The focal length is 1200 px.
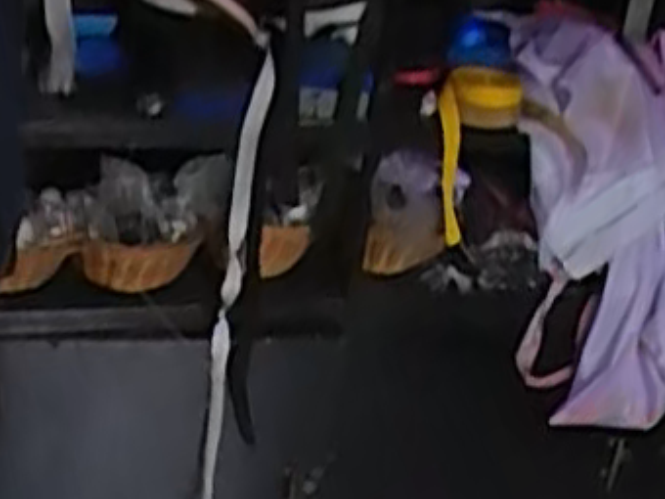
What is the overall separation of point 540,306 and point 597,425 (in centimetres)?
21.1

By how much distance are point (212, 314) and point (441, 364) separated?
0.371 meters

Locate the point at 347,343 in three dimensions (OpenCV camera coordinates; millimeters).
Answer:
(21, 134, 1714)

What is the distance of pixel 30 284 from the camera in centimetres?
154.2

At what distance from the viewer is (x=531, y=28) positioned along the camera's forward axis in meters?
1.723

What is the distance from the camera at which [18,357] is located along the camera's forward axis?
1566mm

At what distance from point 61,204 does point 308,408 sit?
0.477m

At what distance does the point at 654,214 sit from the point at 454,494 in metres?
0.515

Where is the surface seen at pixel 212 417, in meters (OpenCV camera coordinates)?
(-0.170, 0.239, 1.690)

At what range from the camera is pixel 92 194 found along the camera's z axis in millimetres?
1538

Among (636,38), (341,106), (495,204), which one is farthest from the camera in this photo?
(636,38)

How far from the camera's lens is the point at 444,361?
5.790 feet

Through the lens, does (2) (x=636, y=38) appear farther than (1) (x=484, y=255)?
Yes

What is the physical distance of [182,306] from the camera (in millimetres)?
1599

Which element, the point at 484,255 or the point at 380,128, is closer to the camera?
the point at 380,128

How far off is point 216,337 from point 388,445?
34.8 centimetres

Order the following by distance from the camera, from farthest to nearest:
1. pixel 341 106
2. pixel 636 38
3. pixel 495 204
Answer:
pixel 636 38 > pixel 495 204 > pixel 341 106

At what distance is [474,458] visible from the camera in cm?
181.6

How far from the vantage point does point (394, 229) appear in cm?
166.3

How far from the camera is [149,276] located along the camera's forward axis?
1581 millimetres

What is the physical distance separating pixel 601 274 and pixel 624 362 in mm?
138

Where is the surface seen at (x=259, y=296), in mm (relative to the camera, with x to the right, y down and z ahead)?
(-100, 64, 1635)
